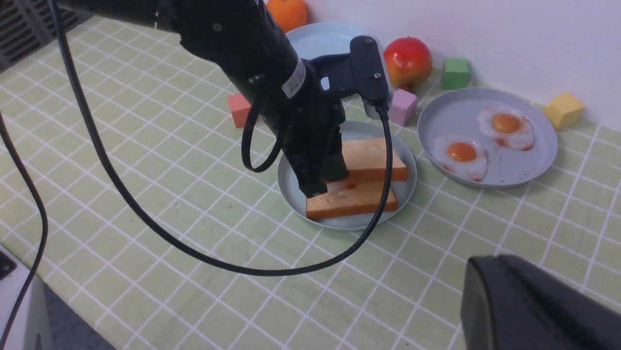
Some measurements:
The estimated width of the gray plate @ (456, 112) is 18.4 cm.
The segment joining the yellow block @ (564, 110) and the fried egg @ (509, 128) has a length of 7.3 cm.
